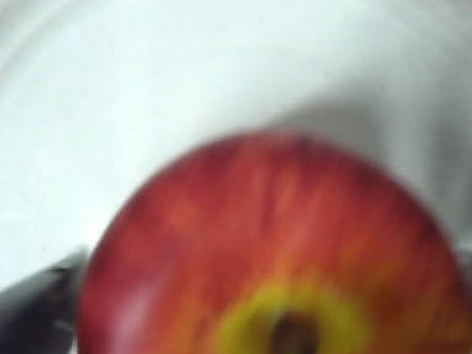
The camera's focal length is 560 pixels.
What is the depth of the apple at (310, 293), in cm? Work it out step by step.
Actual size ≈ 6.1 cm
Edges: (81, 293), (466, 293)
Size in pixels = 466 - 81 = 385 px
Depth = focal length × actual size / size in pixels = 560 × 6.1 / 385 = 8.9 cm
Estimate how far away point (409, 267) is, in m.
0.084
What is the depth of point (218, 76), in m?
0.137
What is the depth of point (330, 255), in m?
0.083
